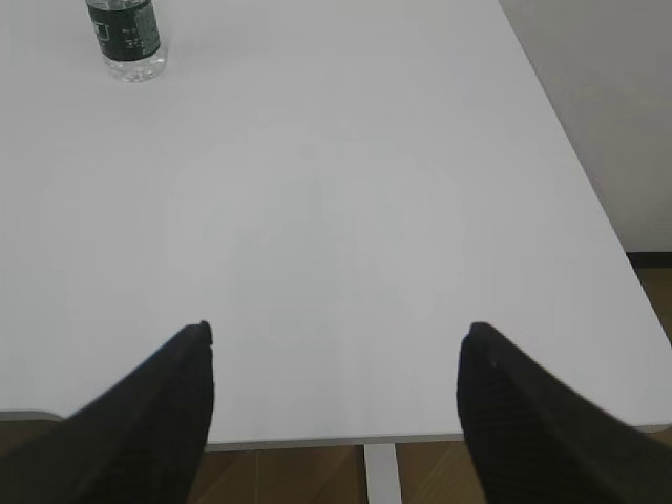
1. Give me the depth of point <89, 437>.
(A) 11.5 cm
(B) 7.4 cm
B
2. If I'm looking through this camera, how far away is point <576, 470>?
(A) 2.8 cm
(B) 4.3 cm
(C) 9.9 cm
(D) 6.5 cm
D
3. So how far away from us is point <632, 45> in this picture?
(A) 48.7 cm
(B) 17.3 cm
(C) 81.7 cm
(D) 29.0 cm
C
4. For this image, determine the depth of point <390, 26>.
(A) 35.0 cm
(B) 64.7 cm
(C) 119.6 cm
B
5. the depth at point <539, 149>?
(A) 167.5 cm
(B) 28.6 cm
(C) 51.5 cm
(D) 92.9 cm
C
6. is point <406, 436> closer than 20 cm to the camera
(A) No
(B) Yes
A
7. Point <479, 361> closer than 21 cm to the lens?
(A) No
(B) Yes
B
